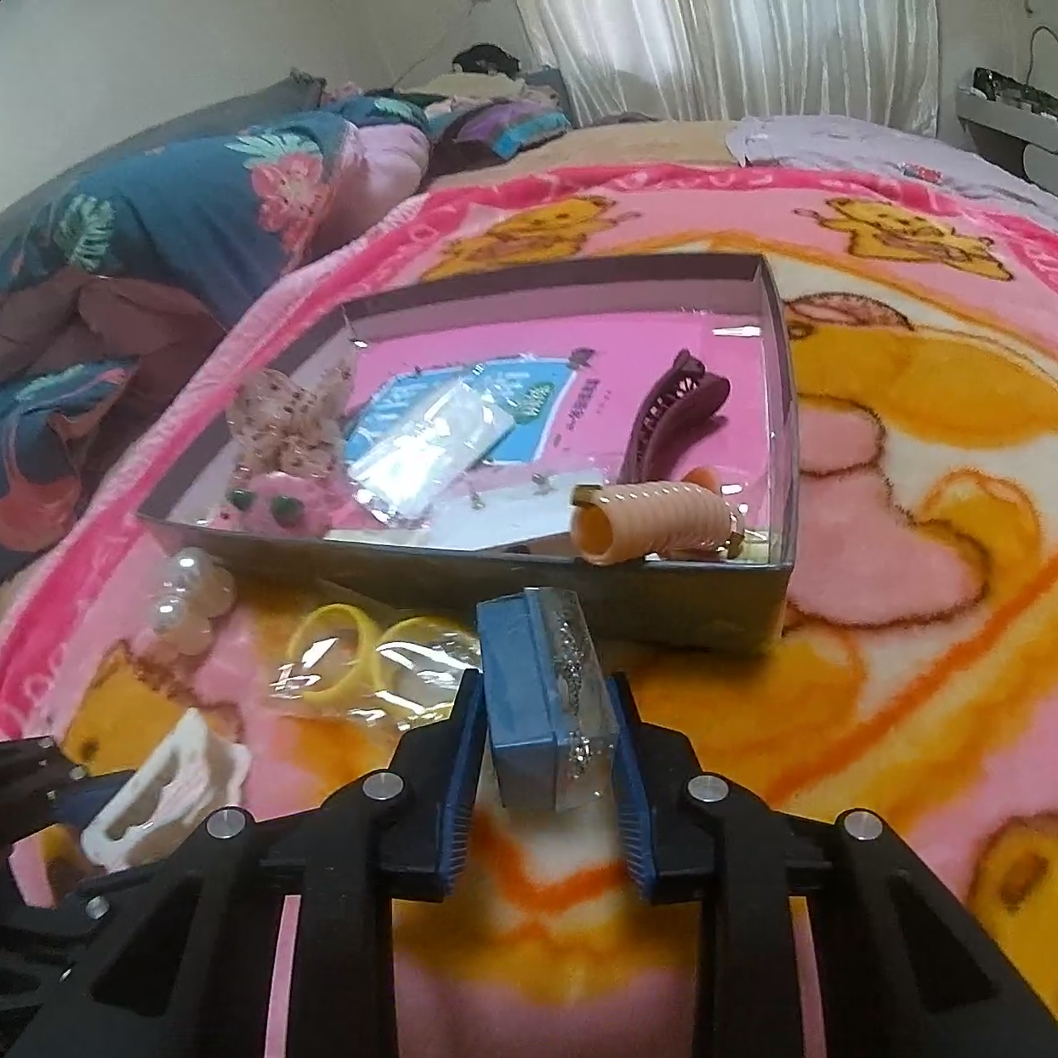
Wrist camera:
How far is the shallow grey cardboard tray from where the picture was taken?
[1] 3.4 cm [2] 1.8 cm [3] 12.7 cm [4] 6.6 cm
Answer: [3] 12.7 cm
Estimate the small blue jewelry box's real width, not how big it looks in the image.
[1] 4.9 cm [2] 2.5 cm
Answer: [2] 2.5 cm
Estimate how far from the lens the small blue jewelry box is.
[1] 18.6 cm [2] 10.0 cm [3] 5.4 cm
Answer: [2] 10.0 cm
